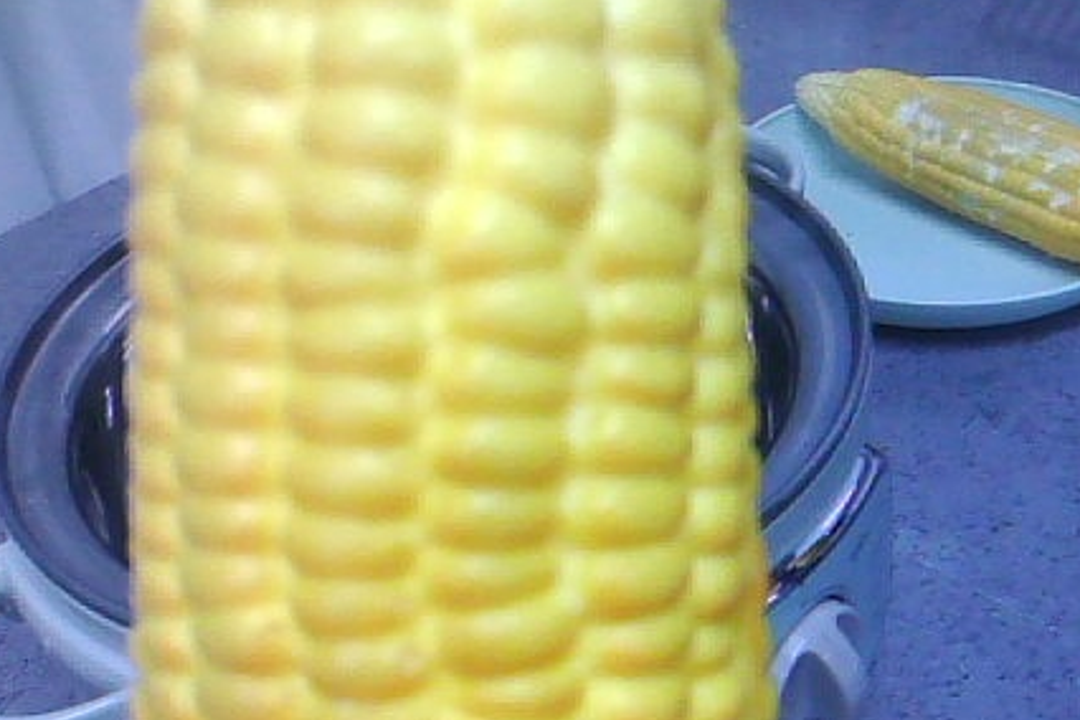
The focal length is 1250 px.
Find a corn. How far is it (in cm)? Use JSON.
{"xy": [1055, 183], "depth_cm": 51.9}
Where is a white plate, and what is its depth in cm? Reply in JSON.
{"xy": [936, 270], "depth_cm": 54.9}
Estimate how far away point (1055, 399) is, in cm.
48.8
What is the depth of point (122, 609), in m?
0.290
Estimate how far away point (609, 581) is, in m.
0.078
